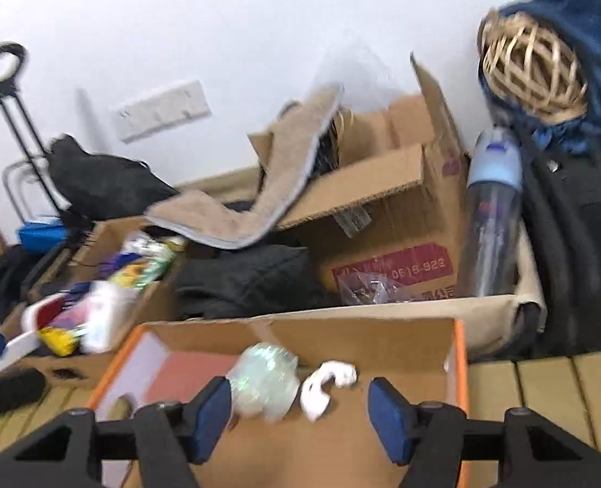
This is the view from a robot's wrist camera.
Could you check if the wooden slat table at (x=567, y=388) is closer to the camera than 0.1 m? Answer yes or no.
no
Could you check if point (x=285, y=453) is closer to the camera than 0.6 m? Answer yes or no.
yes
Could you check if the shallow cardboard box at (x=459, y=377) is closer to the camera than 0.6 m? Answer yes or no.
yes
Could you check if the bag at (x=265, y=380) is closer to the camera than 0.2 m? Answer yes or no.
no
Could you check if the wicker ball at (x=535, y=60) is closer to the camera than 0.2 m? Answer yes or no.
no
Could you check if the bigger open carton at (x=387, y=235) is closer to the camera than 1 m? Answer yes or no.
yes
